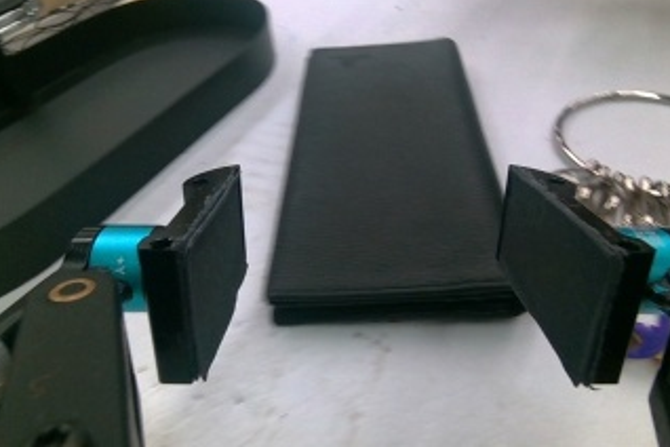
Input: If the tray at column 203, row 100 were slid sideways to the nearer side edge of the photo, which edge would it reach, left or right?
Output: left
Input: With pixel x increasing to the right, is the image centre's x minus the tray at column 203, row 100's x-coordinate negative or positive?
Output: positive
